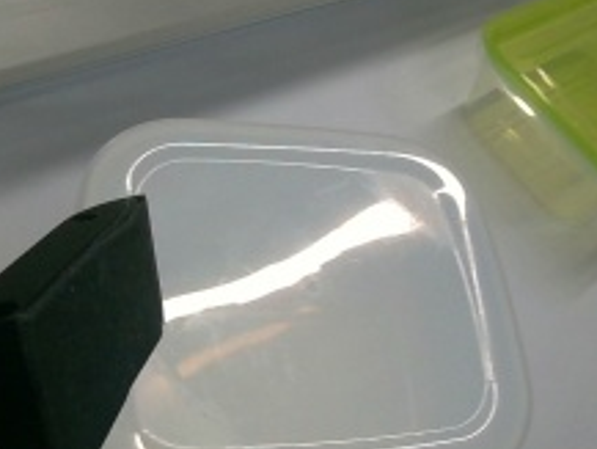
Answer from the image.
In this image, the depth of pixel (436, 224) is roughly 7.4 in.
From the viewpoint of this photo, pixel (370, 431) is 5.9 in away.
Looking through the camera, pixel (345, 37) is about 12.6 in away.
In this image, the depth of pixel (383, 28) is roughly 13.0 in.
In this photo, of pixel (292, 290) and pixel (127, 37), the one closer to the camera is pixel (292, 290).
